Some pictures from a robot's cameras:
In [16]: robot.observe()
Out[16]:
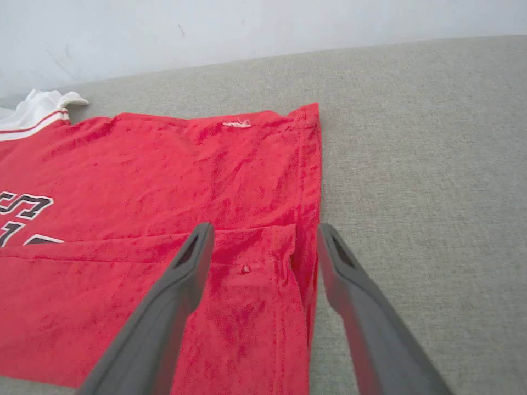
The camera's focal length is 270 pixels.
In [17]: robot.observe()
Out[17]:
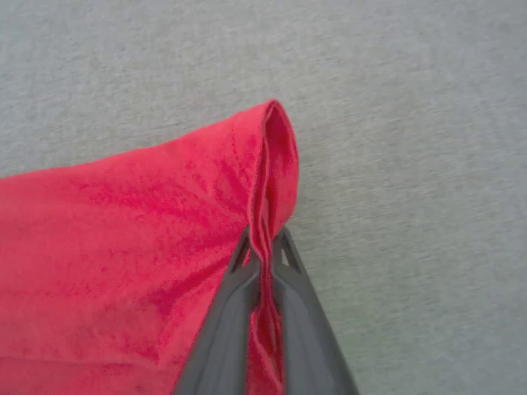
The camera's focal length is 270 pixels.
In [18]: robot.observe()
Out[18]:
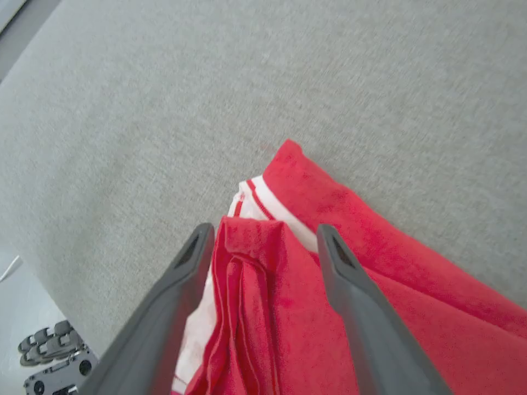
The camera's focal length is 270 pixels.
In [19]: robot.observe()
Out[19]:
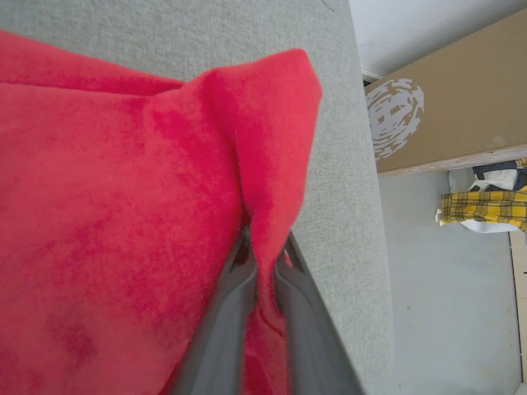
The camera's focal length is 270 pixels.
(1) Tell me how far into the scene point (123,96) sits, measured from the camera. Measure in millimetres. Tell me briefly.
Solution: About 104 millimetres.
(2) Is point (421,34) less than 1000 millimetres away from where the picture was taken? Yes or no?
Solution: yes
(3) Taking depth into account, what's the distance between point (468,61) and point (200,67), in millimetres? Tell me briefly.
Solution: Close to 612 millimetres.
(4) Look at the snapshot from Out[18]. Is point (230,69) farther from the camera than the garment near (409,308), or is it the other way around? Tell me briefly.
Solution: Point (230,69), by depth.
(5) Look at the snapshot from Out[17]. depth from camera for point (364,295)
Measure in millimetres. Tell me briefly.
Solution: Estimated at 130 millimetres.
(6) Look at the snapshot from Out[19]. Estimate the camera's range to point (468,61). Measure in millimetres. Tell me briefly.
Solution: The depth is 515 millimetres.
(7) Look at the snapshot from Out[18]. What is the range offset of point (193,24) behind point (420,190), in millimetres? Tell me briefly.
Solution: The gap is 85 millimetres.
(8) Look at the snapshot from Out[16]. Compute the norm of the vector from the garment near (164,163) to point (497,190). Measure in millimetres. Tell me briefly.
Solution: About 261 millimetres, straight-line.
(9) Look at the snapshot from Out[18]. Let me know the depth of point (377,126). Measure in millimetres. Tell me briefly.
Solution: Point (377,126) sits about 167 millimetres away.
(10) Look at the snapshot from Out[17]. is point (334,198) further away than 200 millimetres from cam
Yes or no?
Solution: no
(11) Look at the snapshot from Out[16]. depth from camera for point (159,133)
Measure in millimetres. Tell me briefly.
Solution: 266 millimetres.
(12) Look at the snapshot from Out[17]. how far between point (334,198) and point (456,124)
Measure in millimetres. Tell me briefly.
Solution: Roughly 81 millimetres in a straight line.
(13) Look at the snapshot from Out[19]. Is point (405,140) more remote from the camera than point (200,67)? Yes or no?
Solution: yes
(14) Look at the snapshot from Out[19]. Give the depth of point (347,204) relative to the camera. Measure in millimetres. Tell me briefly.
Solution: 201 millimetres or so.
